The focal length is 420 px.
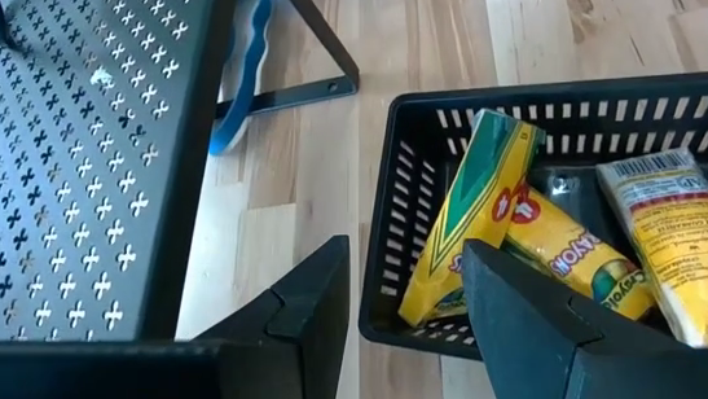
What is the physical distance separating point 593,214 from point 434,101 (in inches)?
3.54

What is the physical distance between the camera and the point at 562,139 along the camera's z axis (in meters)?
0.19

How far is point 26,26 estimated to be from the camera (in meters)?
0.20

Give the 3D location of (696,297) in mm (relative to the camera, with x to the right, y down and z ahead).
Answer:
(110, 31, 130)

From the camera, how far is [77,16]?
18.0 cm

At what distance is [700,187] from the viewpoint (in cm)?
15.7

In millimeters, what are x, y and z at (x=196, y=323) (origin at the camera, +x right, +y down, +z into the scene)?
(-101, 79, 273)

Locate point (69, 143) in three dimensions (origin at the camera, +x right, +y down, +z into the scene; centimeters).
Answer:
(-10.1, -2.0, 15.1)

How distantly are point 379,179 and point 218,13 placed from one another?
93mm

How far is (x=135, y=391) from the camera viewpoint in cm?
3.7

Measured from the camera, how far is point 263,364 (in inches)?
1.83

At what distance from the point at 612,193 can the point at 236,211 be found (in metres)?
0.22

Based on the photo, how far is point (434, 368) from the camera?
0.20 metres

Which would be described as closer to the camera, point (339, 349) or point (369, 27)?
point (339, 349)

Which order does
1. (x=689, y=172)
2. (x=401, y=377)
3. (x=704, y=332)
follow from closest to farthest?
(x=704, y=332) < (x=689, y=172) < (x=401, y=377)

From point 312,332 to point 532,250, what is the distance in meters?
0.14

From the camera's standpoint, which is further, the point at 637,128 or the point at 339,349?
the point at 637,128

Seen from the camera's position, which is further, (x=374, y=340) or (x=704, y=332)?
(x=374, y=340)

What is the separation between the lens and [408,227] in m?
0.20

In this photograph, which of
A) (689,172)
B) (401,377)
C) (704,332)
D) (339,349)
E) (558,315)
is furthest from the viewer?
(401,377)

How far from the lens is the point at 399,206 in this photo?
19.5cm

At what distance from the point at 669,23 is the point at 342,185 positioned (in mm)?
197

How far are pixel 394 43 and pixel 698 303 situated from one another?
220 mm
